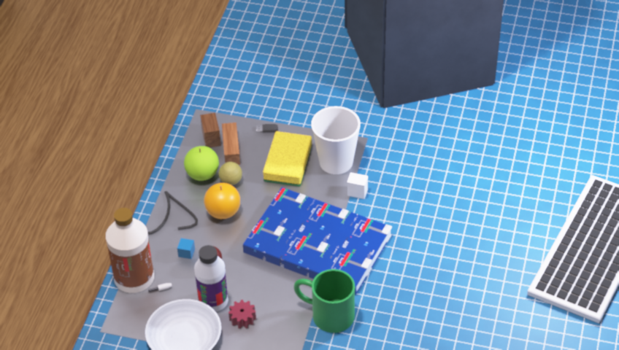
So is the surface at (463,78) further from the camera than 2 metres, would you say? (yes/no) Yes
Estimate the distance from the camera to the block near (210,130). Around 2.65 metres.
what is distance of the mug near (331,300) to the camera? The camera is 2.42 metres from the mug near (331,300).
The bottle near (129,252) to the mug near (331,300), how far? Around 0.35 metres.
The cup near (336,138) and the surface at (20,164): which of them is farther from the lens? The surface at (20,164) is deeper.
